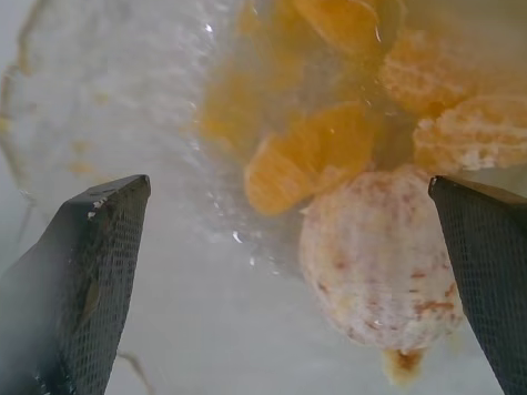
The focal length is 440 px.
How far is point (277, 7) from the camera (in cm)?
13.4
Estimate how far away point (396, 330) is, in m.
0.127
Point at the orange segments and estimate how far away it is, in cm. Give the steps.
Position in the image: (361, 110)
Edge pixels: (246, 185), (376, 125)
Size in pixels = √((376 - 246)² + (185 - 125)²) = 143 px
Real size ≈ 4.7 cm
Distance from the camera = focal length · real size / size in pixels = 440 · 4.7 / 143 = 14.5 cm
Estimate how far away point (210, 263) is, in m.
0.178
